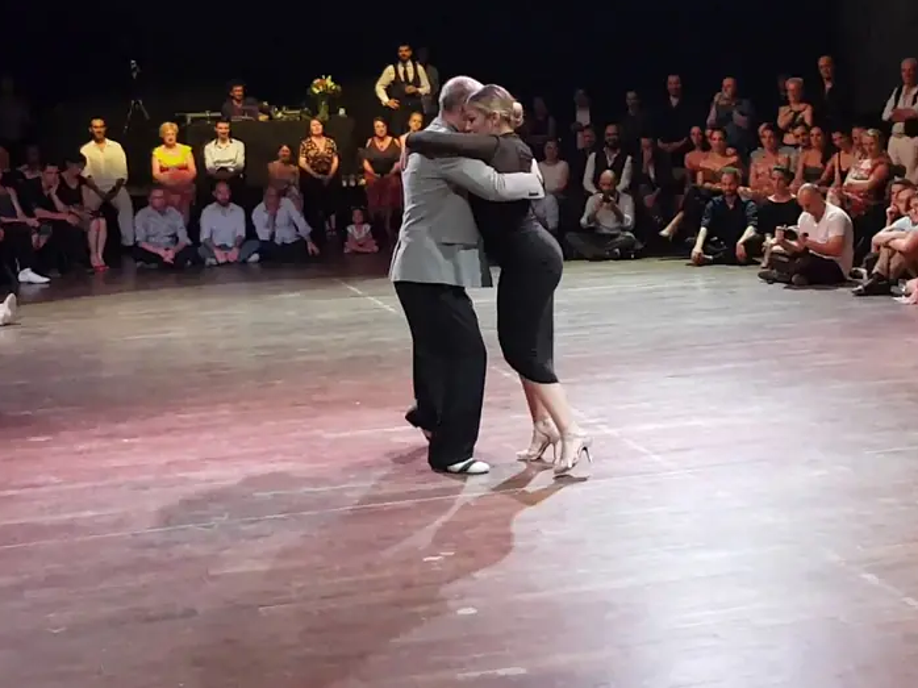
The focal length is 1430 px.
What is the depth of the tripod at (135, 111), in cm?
1366.4
